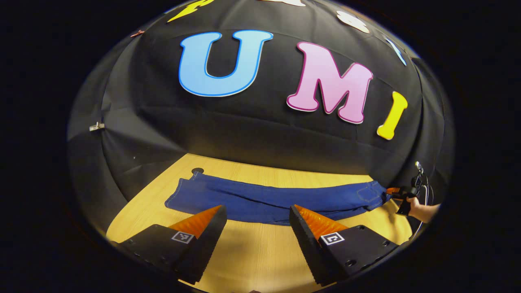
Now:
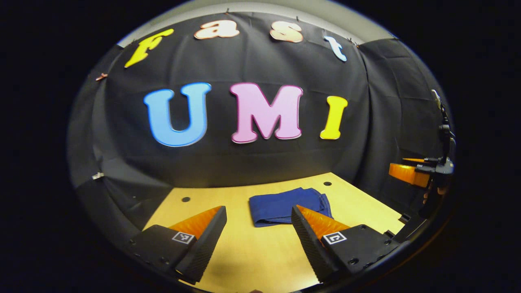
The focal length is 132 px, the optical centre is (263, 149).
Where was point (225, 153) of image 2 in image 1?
[270, 119]
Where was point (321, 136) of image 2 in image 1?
[378, 131]
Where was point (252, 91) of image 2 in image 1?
[323, 55]
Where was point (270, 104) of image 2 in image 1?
[341, 75]
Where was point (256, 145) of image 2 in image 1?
[312, 118]
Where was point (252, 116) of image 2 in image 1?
[318, 81]
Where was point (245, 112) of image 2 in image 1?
[311, 74]
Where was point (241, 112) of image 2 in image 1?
[306, 73]
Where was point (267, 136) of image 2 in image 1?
[329, 110]
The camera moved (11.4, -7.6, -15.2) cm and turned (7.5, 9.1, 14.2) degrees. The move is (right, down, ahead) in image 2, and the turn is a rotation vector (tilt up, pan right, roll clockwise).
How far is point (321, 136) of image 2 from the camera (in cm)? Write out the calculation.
Same point in image 1: (378, 131)
Lens distortion: too large to triangulate
Depth by eye ≈ 70.0 cm
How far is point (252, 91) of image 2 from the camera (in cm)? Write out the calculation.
Same point in image 1: (323, 55)
Lens distortion: too large to triangulate
Depth by eye ≈ 53.8 cm
